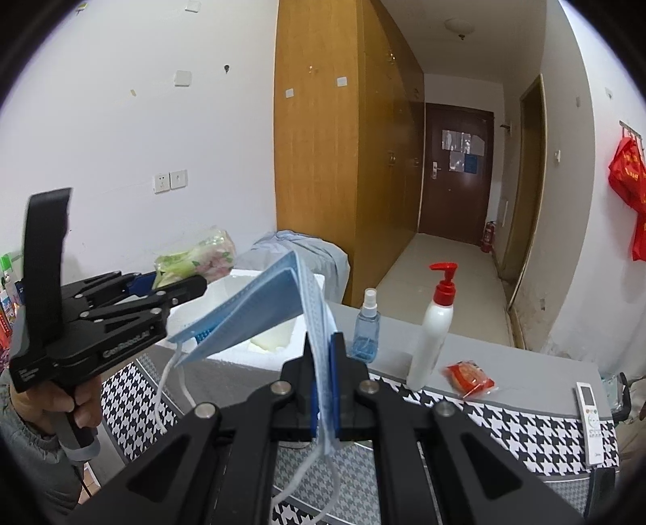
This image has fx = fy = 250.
[request] what's the real distance the tissue pack at x=198, y=257 to the red packet at x=468, y=377
[reply] 398mm
[request] How do the white pump bottle at x=433, y=331 and the blue face mask at x=258, y=310 compare, which is closer to the camera?
[reply] the blue face mask
[request] Could you tell me how far apart the small blue spray bottle at x=367, y=327 and the white pump bottle at x=433, y=331 really are?
[reply] 114mm
[request] Guess how far point x=296, y=238 is from the lens.
[reply] 1568mm
[request] More than 810mm between the camera and point x=482, y=366? (yes/no)
[reply] no
[request] How distant is the blue face mask at x=258, y=310 from the houndstooth-cloth table at x=505, y=420?
[reply] 392mm
[request] Distance of the small blue spray bottle at x=367, y=327 from the lens?
[reply] 376mm
